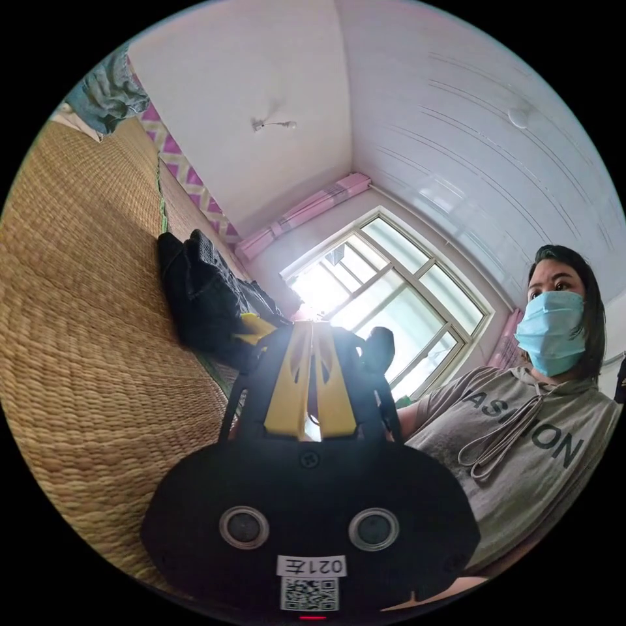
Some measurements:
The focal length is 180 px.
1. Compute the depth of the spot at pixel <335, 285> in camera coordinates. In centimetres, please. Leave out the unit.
334.3
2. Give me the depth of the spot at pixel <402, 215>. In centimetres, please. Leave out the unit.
322.2
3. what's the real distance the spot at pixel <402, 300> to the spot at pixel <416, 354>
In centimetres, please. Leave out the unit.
100.1
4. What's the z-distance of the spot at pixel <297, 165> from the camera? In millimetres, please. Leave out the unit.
2698
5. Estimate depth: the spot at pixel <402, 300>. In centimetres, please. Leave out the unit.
311.9
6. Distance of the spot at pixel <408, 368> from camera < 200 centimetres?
No
